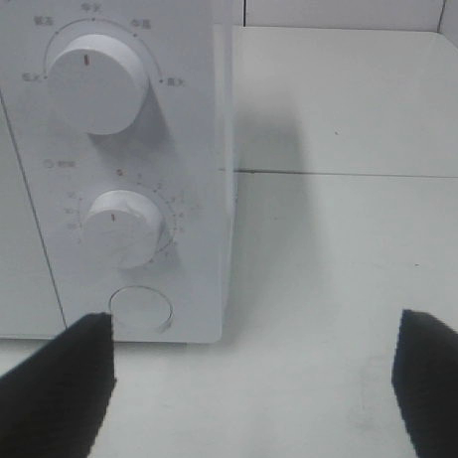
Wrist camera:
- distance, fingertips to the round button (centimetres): 18.2
